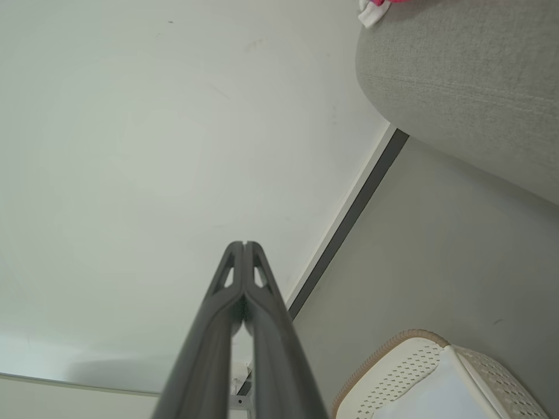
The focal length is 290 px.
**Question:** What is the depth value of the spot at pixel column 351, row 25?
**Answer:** 612 mm

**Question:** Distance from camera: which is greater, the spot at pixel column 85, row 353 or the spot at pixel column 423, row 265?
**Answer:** the spot at pixel column 85, row 353

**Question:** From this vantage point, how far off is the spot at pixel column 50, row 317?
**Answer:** 795 mm

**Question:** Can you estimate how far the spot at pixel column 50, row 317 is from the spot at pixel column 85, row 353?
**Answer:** 204 mm

